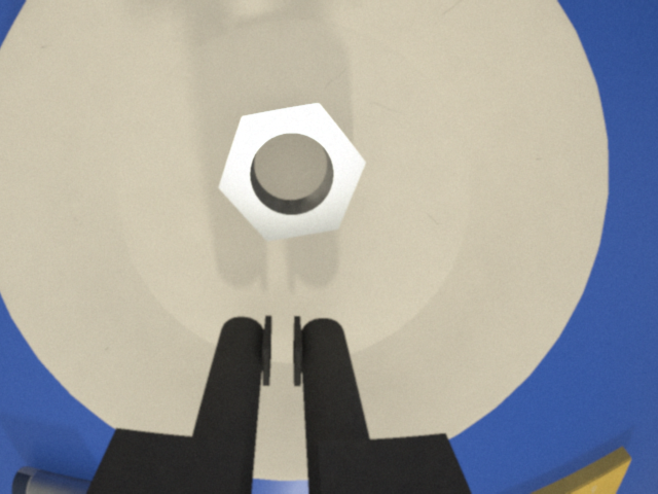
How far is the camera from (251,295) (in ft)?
0.413

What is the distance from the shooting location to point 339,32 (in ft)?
0.334

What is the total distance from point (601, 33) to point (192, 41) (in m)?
0.142

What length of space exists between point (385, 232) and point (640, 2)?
14.5 centimetres

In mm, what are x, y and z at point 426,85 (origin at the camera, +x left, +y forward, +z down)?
(-29, 109, -47)

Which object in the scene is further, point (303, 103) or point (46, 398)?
point (46, 398)

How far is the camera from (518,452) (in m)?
0.178

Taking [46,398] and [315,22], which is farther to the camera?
[46,398]

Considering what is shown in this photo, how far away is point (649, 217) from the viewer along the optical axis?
0.139 meters

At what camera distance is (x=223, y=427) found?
0.072 meters

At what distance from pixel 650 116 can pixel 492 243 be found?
0.312ft

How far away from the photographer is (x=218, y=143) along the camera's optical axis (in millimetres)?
109

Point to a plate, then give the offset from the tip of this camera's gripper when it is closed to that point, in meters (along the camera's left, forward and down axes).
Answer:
(410, 248), offset (-0.040, 0.005, -0.026)

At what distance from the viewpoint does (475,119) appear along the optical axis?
112 millimetres

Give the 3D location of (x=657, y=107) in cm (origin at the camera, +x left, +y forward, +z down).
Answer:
(-13.9, 12.2, -5.7)

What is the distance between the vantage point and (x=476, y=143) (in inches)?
4.53

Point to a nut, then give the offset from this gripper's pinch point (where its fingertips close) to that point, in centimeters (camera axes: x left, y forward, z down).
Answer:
(307, 208), offset (-0.9, -1.7, -3.7)

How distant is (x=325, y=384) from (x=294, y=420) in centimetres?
5.6
